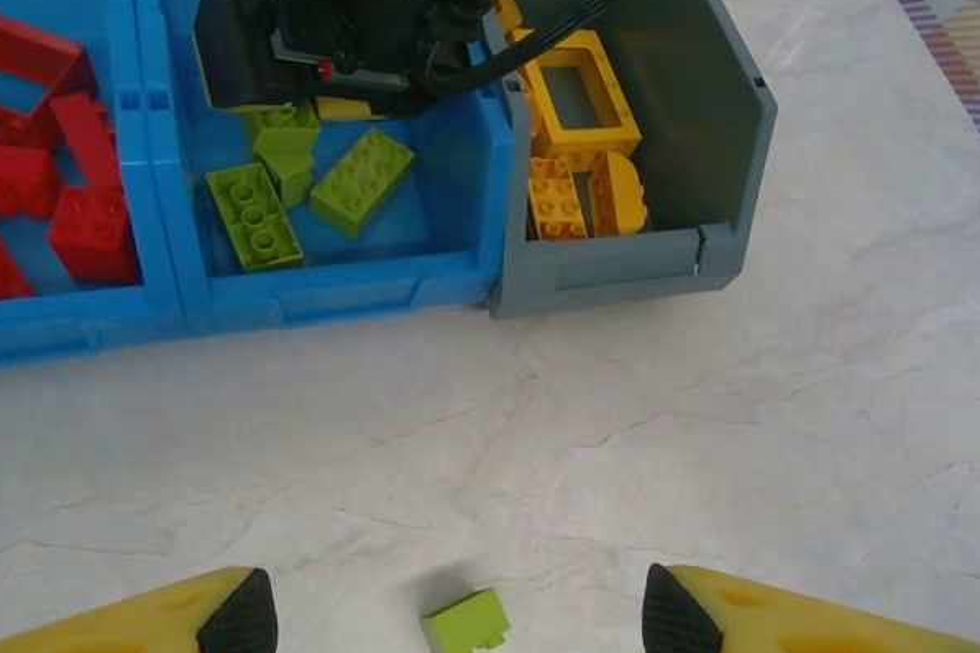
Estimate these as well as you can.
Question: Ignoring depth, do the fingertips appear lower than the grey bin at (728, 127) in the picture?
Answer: yes

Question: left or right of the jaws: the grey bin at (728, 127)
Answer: right

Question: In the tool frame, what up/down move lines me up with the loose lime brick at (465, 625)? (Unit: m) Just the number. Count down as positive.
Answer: 0.16

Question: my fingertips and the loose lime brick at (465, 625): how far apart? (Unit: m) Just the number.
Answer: 0.21

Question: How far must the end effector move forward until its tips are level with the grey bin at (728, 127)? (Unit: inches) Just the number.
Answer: 12

